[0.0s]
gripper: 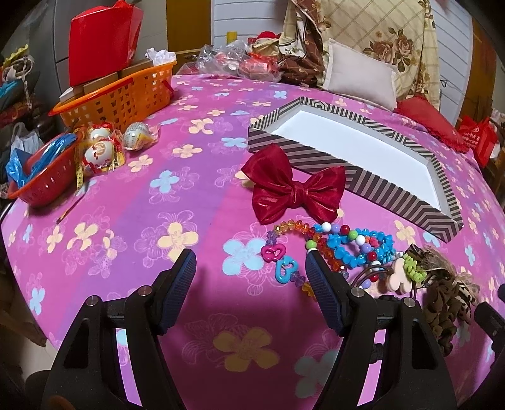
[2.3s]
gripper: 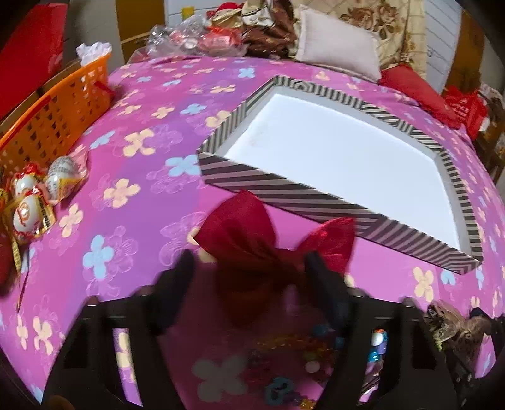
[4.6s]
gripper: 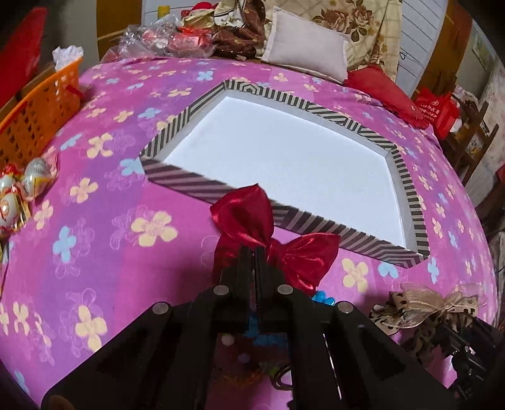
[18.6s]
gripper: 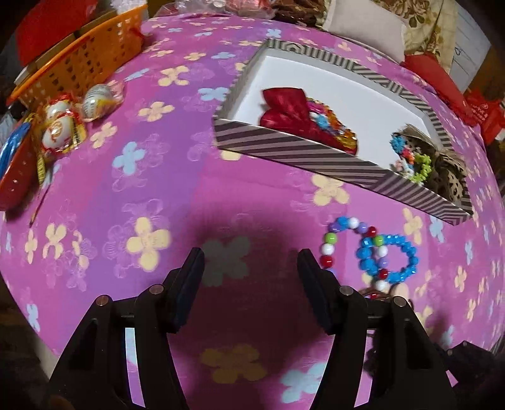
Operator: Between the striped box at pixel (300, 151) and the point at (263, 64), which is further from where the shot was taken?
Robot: the point at (263, 64)
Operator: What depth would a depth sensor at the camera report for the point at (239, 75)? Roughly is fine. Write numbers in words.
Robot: one hundred sixty-five millimetres
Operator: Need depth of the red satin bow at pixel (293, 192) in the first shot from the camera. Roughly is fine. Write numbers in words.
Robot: one hundred ninety-one millimetres
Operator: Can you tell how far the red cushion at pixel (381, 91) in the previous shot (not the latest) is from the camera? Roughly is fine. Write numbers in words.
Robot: five hundred sixty-two millimetres
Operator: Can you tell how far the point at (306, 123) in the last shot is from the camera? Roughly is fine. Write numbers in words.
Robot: one hundred fifty-nine millimetres
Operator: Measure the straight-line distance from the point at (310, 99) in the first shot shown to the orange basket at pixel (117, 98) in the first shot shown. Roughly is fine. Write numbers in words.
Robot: three hundred ninety-nine millimetres
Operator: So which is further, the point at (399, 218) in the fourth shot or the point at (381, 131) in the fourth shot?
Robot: the point at (381, 131) in the fourth shot
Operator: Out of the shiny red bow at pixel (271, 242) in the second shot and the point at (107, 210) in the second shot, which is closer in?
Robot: the shiny red bow at pixel (271, 242) in the second shot
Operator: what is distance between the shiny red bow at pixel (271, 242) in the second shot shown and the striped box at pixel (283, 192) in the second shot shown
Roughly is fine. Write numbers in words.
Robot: thirty-eight millimetres
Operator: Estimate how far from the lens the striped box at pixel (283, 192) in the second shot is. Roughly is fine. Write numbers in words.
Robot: one hundred forty millimetres
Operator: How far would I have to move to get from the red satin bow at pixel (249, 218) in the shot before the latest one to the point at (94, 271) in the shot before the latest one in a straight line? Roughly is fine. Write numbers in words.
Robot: one hundred forty-eight millimetres
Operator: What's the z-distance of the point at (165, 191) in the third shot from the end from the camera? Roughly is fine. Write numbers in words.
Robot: one hundred seventy millimetres
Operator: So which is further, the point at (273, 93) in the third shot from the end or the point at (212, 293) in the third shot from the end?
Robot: the point at (273, 93) in the third shot from the end
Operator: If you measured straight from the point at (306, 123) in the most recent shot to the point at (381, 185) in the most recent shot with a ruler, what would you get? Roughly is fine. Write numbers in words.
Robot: ninety millimetres
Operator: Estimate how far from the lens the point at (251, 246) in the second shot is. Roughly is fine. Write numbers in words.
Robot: one hundred twenty-three millimetres
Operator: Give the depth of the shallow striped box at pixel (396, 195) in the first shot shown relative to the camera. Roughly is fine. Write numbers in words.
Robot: one hundred eighty millimetres
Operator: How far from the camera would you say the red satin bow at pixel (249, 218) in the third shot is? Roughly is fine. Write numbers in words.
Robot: one hundred forty-one millimetres
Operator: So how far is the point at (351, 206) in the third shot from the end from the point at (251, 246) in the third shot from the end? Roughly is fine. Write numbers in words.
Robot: seventy-four millimetres
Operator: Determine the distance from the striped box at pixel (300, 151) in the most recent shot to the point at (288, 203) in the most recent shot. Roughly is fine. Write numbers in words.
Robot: forty-two millimetres
